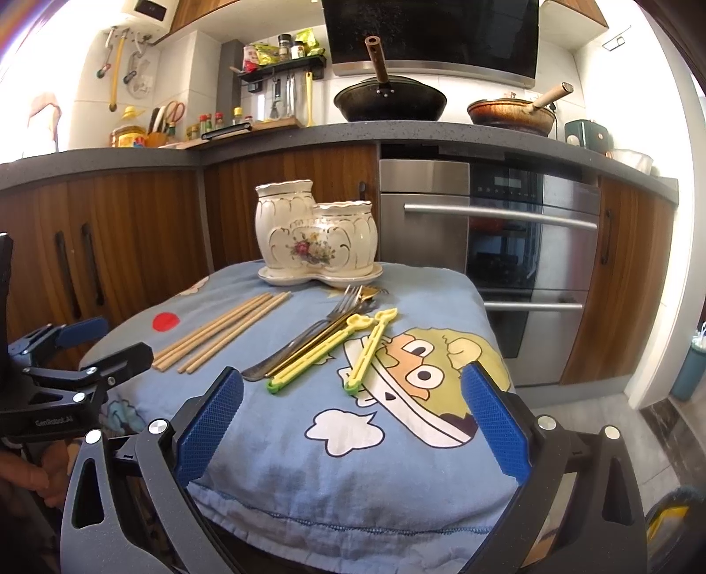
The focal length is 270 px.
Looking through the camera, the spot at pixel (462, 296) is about 33.1cm away.
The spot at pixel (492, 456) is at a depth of 11.7cm.
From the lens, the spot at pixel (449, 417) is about 15.2cm away.
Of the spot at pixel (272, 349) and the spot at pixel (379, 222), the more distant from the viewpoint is the spot at pixel (379, 222).
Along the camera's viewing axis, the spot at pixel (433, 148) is 58.0cm out.
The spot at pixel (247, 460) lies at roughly 12.3cm from the camera.
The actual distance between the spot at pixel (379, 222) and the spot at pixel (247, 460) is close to 54.2cm.
